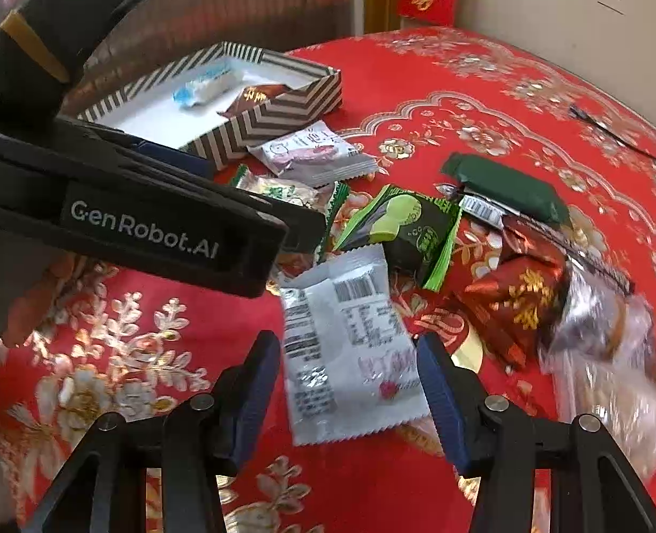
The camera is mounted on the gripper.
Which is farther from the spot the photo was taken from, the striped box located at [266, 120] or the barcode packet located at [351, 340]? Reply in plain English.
Looks like the striped box.
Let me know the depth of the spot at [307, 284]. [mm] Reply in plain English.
156 millimetres.
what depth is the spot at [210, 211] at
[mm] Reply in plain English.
I'd say 67 millimetres.
